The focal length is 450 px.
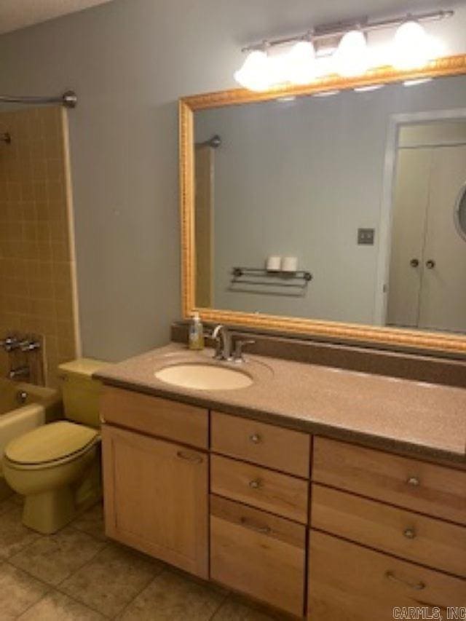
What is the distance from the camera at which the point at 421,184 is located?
152cm

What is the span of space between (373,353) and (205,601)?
1.07m

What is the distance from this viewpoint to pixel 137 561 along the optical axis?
1798mm

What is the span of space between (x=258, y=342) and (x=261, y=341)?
12mm

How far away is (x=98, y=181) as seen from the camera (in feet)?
7.09

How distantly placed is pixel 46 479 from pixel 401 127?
1.88 m

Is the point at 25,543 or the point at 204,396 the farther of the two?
the point at 25,543

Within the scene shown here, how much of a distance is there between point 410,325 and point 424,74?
32.3 inches

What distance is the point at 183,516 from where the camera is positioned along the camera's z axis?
5.07 ft

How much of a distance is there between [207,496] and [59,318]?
4.55 feet

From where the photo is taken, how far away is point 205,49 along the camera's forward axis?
1783 mm

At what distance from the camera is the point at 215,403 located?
4.54ft

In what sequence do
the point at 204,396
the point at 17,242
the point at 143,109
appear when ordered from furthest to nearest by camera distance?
the point at 17,242 → the point at 143,109 → the point at 204,396

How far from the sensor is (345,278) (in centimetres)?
169

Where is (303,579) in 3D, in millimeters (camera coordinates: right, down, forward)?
(212, 812, 1350)

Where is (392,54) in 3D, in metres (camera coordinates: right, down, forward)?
(0.51, -0.83, 1.45)

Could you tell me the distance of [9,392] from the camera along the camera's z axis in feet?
8.55

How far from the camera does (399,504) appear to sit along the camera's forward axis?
3.86 ft

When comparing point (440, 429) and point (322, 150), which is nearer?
point (440, 429)

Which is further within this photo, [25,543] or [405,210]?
[25,543]

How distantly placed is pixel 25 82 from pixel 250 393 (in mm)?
2009

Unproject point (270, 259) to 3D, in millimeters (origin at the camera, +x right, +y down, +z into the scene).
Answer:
(153, -208, 1826)

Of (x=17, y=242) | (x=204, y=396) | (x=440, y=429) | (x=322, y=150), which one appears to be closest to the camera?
(x=440, y=429)
